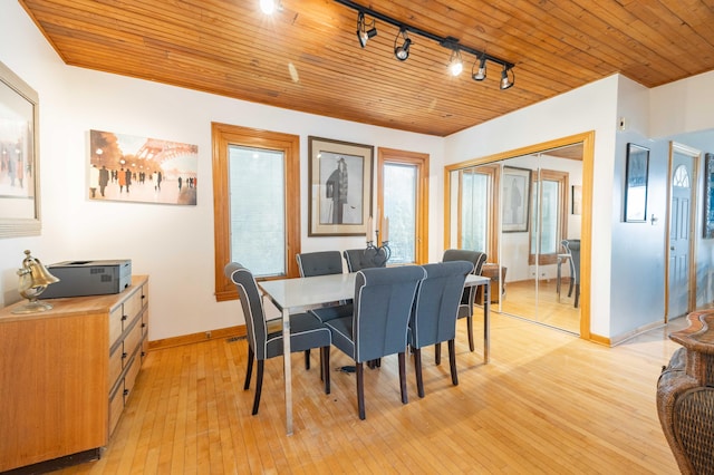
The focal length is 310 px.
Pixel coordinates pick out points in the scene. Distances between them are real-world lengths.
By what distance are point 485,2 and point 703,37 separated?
195 centimetres

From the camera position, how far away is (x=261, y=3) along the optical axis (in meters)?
1.82

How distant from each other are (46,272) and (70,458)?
0.98 metres

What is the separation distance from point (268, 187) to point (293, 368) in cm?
208

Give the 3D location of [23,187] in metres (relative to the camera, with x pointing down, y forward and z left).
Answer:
(-0.31, 1.90, 2.06)

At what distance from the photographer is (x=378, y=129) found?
4.38 metres

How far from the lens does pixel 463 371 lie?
261 cm

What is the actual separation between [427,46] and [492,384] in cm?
273

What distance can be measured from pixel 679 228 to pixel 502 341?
9.41 feet

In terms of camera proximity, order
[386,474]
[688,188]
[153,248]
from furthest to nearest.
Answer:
[688,188], [153,248], [386,474]

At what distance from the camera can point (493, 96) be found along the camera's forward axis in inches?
136

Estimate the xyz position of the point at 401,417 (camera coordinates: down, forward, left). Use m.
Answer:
(1.18, 2.01, -0.29)

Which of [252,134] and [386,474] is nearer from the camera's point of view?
[386,474]

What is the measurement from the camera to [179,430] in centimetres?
188

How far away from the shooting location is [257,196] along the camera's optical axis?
144 inches

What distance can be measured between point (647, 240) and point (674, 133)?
1.15m

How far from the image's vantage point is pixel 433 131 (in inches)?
186

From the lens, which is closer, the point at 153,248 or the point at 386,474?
the point at 386,474

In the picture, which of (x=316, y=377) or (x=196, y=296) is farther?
(x=196, y=296)

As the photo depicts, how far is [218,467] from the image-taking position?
5.24 ft

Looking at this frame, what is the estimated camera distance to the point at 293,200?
3773 mm

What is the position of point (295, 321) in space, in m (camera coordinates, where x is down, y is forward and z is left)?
(0.65, 2.38, 0.48)

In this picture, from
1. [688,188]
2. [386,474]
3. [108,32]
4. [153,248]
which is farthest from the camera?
[688,188]
